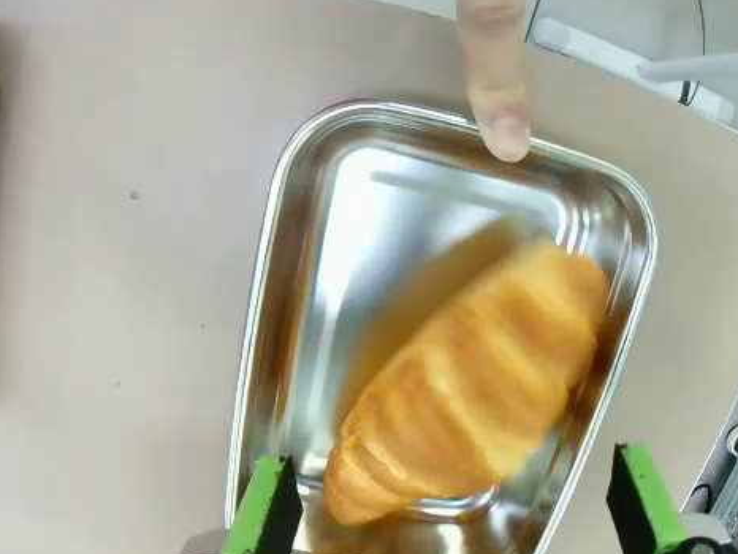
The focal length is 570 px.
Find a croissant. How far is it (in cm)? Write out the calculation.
Location: (450, 418)
Edge pixels: (409, 340), (532, 452)
Size in pixels = √((532 - 409)² + (452 - 340)²) = 166 px
Actual size ≈ 5.8 cm
Depth = focal length × actual size / size in pixels = 570 × 5.8 / 166 = 19.9 cm
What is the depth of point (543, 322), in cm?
18.7
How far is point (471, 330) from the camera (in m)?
0.19
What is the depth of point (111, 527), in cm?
25.6
